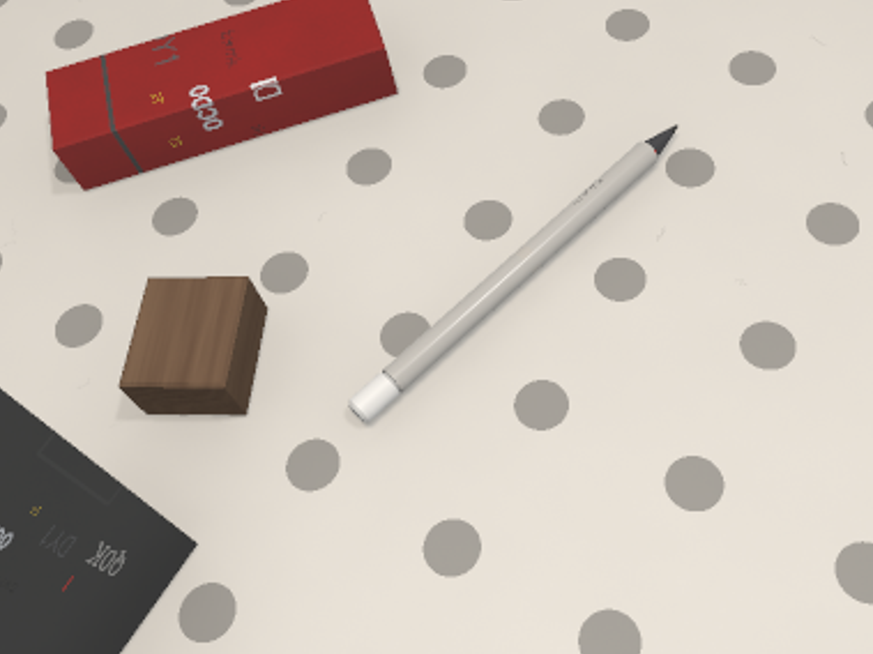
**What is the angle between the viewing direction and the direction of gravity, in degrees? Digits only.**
30

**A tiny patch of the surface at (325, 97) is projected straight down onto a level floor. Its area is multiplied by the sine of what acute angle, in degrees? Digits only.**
0

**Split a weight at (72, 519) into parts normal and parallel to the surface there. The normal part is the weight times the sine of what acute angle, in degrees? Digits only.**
0

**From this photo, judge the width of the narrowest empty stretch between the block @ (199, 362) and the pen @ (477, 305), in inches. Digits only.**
1.2

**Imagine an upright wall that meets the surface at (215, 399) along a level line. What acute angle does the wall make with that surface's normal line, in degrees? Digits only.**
90

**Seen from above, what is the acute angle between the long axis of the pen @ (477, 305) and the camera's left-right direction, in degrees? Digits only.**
43

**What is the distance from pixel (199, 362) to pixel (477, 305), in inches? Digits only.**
3.0

